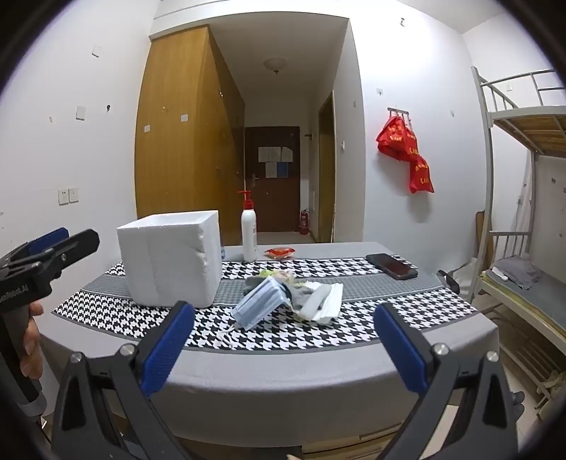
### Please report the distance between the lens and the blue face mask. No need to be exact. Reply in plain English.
It's roughly 12 inches from the lens.

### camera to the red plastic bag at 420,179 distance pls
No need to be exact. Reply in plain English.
53 inches from the camera.

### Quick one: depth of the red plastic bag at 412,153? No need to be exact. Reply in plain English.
I'd estimate 50 inches.

